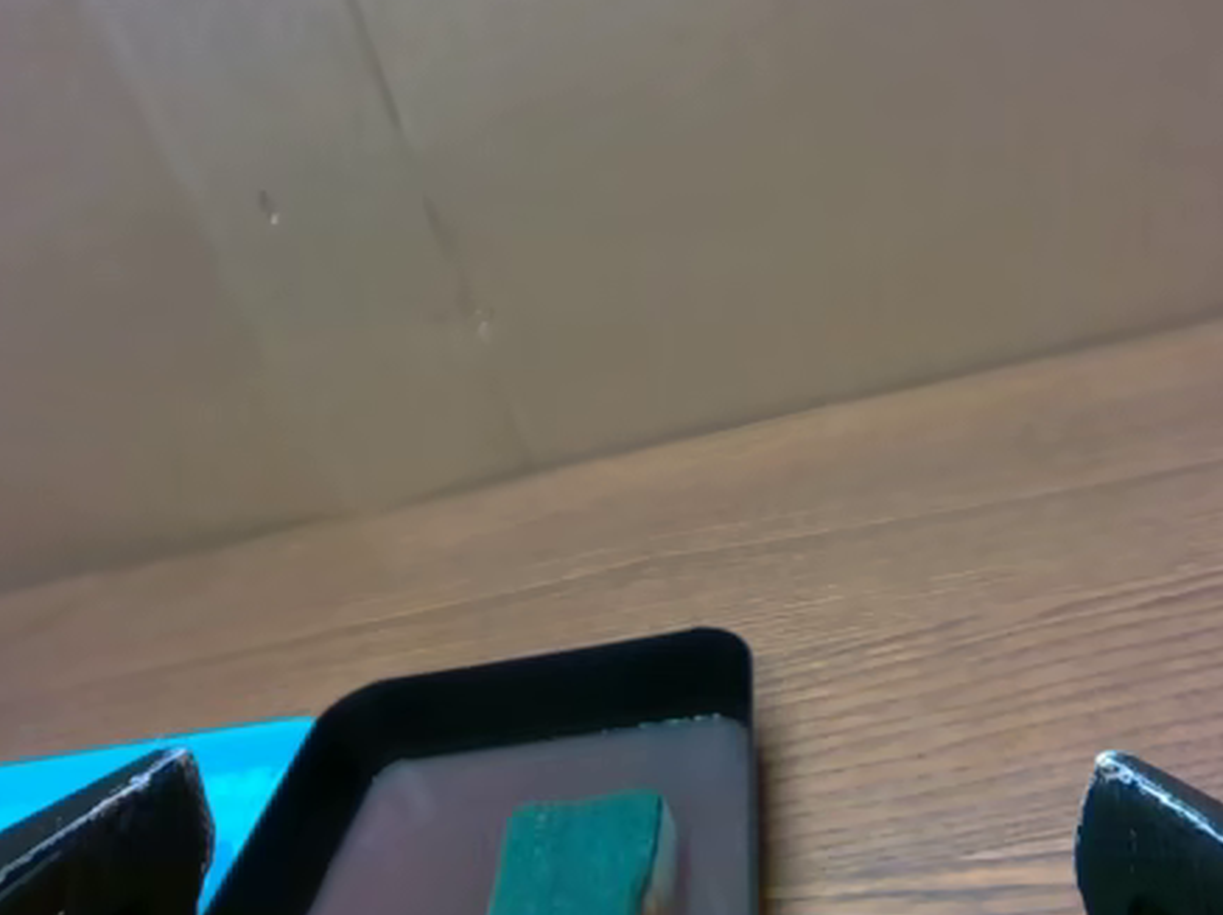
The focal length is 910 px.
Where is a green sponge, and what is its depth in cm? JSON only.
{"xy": [580, 899], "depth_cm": 28.1}
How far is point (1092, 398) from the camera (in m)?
0.523
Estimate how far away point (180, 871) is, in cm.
9.0
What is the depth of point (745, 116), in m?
0.533
